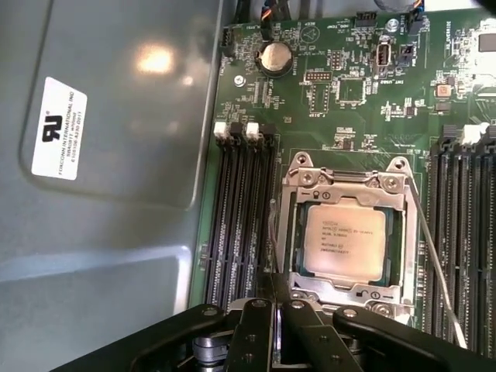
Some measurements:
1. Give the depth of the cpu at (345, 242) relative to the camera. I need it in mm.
168 mm
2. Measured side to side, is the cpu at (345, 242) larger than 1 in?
Yes
